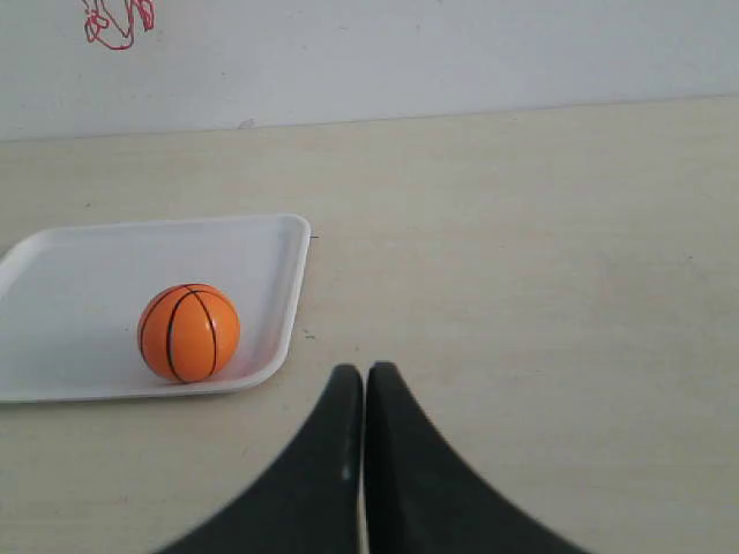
the white tray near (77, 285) horizontal side vs hand:
left
fingertip-to-orange ball lateral offset (inches; positive means right):
-3.9
jaw tips to the orange ball forward along the gripper's axis (inches):
7.6
